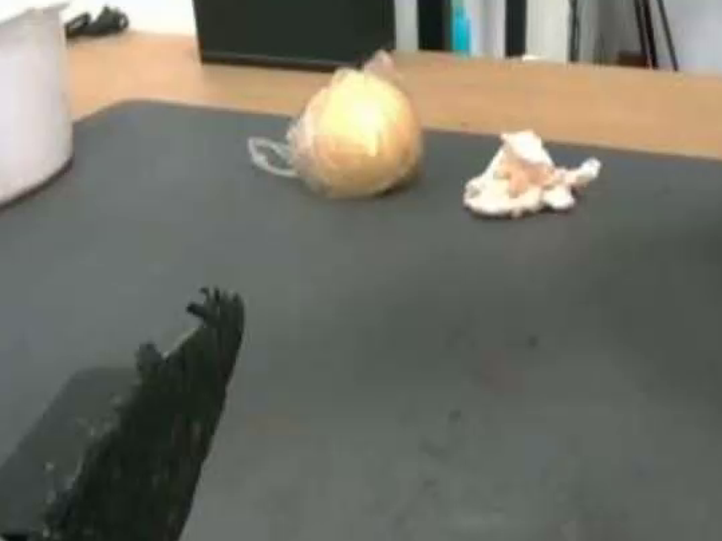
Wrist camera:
closest to cam between the spot at <228, 79> and the crumpled tissue at <528, 174>?
the crumpled tissue at <528, 174>
What is the distance between the camera and the knotted beige bag at <355, 134>?
around 44.8 cm
What's the distance to the spot at <83, 229> from the camera position?
around 45.4 cm
Tell me the distance between the camera and the spot at <551, 89>.
around 65.4 cm
The spot at <95, 251> is how far from the camera?
around 42.7 cm
Estimate how far from the lens the spot at <564, 39> is.
around 177.7 cm
